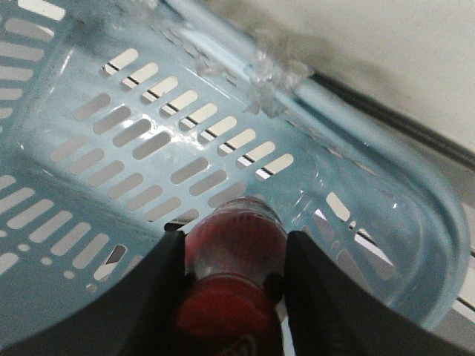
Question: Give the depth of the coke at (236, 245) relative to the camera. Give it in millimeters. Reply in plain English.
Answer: Roughly 117 mm.

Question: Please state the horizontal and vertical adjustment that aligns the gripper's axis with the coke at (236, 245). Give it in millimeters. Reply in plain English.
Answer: Move 0 mm right and 6 mm up to align with the coke at (236, 245).

